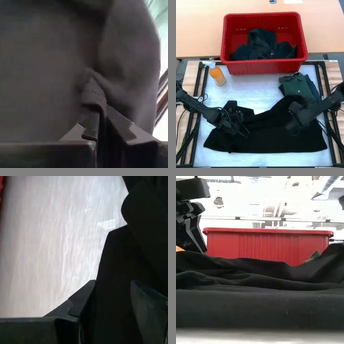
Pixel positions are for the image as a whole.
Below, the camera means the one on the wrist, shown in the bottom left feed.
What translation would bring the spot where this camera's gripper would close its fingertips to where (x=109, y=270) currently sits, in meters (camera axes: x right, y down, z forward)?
(0.011, -0.007, 0.079)

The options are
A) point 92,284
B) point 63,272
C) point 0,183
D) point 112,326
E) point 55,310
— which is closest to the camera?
point 55,310

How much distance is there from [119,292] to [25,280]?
0.615ft

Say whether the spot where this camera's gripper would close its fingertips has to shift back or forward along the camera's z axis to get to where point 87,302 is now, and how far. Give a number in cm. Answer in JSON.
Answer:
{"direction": "back", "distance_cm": 3.6}

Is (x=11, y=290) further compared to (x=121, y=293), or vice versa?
(x=11, y=290)

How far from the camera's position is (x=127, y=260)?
0.17m

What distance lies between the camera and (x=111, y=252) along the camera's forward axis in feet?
0.62

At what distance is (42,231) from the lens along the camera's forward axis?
0.28 meters

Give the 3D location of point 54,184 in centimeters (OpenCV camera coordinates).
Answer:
(-5.5, -14.1, 28.9)

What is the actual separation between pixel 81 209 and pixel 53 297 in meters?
0.15

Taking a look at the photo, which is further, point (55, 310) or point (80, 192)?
point (80, 192)

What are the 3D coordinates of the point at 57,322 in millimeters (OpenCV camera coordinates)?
(-6, 15, 37)

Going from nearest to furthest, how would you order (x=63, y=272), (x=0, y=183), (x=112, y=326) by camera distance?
(x=112, y=326) → (x=63, y=272) → (x=0, y=183)

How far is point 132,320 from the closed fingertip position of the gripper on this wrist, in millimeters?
75

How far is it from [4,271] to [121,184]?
0.28 meters

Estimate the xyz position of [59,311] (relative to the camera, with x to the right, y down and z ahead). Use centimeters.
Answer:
(-1.0, 2.1, 6.4)

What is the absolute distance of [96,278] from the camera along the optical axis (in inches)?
7.88

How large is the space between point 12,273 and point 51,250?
0.357ft

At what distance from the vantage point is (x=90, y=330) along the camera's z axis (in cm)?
8.2

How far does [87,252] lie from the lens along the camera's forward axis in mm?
219

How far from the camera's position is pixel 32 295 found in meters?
0.27

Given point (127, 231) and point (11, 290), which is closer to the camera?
point (127, 231)

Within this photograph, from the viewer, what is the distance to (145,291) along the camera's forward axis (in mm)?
80

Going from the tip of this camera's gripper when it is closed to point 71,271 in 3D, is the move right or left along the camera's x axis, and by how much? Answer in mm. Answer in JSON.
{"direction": "left", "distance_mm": 40}

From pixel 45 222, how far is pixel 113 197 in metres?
0.13

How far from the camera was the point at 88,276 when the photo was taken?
0.695 feet

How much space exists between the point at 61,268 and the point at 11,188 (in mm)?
261
